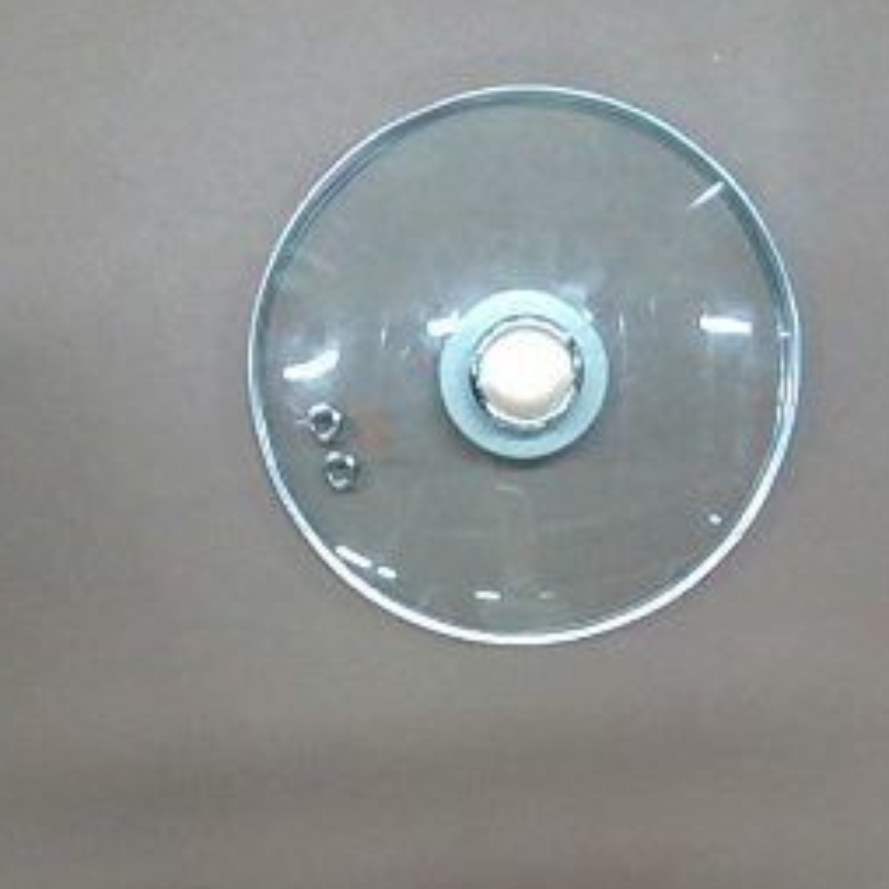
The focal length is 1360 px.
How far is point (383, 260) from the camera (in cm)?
58.7
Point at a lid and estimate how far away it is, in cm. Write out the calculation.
Location: (526, 348)
Endpoints: (523, 89), (523, 642)
Size in the image = 642 - 89 = 553 px
True size: about 23.8 cm
Depth = focal length * true size / size in the image = 1360 * 23.8 / 553 = 58.5 cm
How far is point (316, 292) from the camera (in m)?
0.589
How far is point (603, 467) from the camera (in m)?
0.597
